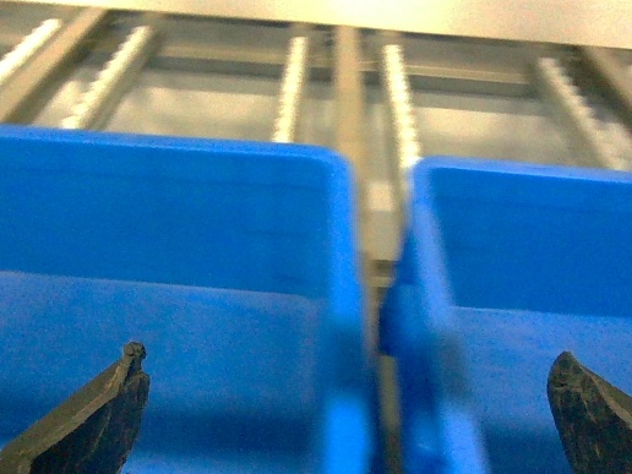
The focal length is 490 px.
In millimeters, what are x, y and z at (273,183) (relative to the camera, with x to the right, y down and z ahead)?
(-31, -39, 363)

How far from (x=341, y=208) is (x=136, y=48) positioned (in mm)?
716

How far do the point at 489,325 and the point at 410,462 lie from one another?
0.236 metres

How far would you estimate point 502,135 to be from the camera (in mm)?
988

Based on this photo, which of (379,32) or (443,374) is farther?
(379,32)

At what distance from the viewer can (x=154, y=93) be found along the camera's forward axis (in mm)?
946

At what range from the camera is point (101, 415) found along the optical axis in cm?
7.7

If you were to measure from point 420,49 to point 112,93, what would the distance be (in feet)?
1.806

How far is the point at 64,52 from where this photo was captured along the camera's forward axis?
2.614 ft

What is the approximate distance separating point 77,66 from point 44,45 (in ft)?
0.328

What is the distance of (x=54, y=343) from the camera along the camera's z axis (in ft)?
1.339

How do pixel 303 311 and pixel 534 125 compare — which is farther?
pixel 534 125

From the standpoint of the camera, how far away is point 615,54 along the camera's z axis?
90.8 cm

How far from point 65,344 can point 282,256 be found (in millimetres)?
200

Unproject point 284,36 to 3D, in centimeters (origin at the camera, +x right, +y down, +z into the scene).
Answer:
(-5.8, -36.8, 91.8)

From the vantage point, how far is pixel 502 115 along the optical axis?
0.974m

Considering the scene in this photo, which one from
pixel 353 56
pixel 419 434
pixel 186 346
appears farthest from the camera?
pixel 353 56

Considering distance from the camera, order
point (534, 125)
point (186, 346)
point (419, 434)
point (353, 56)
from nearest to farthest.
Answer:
point (419, 434) < point (186, 346) < point (353, 56) < point (534, 125)

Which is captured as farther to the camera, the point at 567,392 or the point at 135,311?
the point at 135,311

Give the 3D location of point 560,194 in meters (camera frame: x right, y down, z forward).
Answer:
(0.180, -0.031, 0.368)

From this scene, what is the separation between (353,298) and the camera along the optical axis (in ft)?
0.879

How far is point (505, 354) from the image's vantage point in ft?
1.408

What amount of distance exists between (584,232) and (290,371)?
0.261 meters
